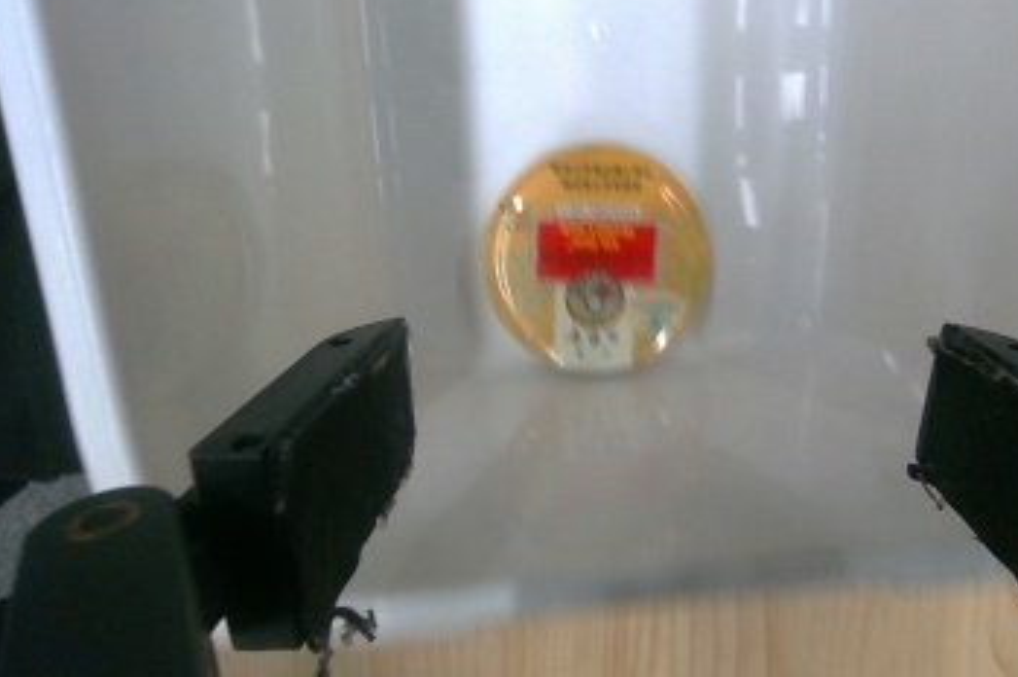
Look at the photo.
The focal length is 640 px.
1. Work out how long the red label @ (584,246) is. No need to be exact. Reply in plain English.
0.04 m.
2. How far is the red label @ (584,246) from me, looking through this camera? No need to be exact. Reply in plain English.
It's about 0.22 m away.
